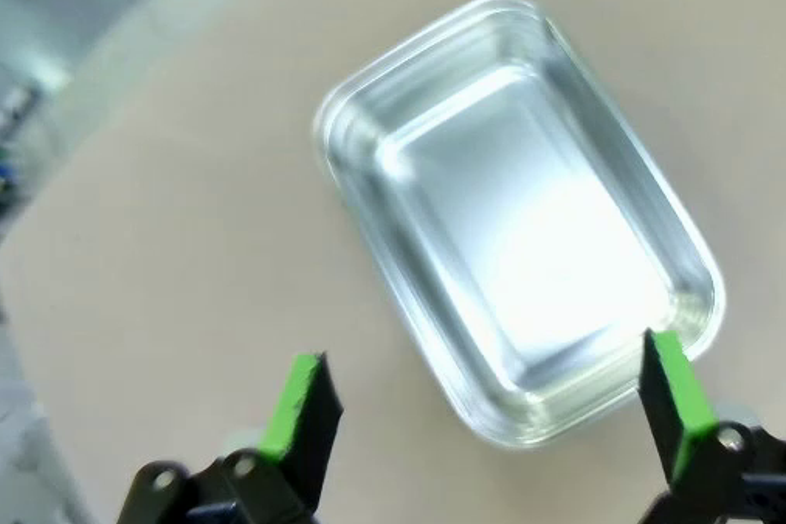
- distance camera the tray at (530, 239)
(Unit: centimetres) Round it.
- About 30 centimetres
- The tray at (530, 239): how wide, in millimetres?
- About 130 millimetres
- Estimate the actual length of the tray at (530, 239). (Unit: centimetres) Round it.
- About 20 centimetres
